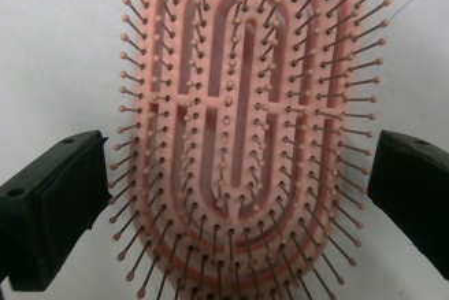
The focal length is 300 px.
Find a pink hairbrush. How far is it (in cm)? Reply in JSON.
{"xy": [234, 180], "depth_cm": 9.3}
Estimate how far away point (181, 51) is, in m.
0.092
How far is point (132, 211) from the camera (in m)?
0.093
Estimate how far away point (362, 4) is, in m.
0.101
